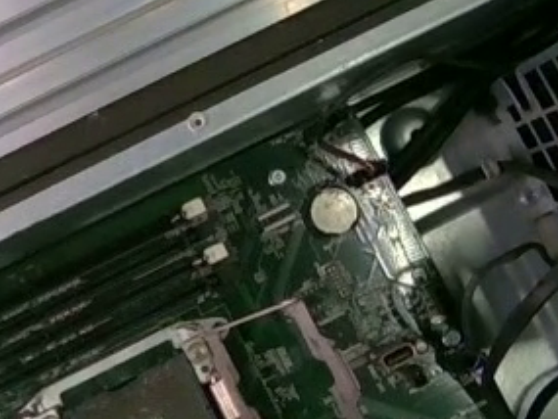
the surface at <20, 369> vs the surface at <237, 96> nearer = The surface at <237, 96>
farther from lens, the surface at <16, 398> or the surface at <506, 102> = The surface at <506, 102>
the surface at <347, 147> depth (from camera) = 35.0 cm
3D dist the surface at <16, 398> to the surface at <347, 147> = 18.0 cm
